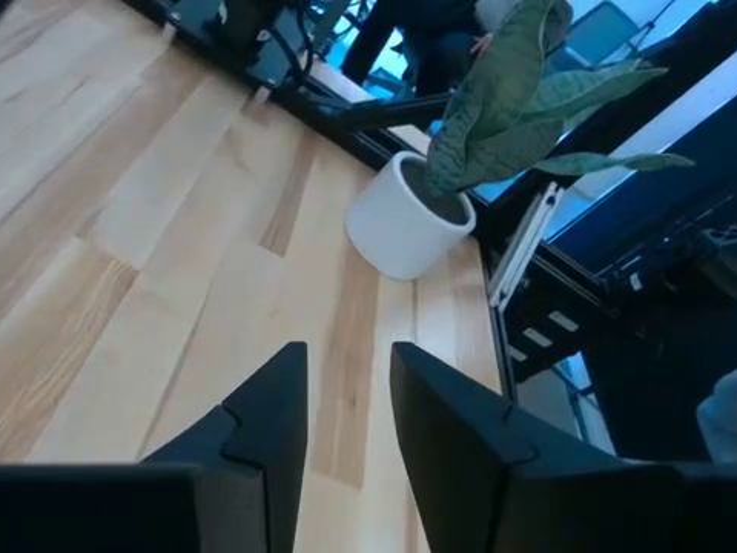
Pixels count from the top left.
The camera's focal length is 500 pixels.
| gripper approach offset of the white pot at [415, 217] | 30.6 cm |
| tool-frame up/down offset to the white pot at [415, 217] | Down by 3.5 cm |
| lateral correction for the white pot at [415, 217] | Right by 7.7 cm |
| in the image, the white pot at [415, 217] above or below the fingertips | Above |
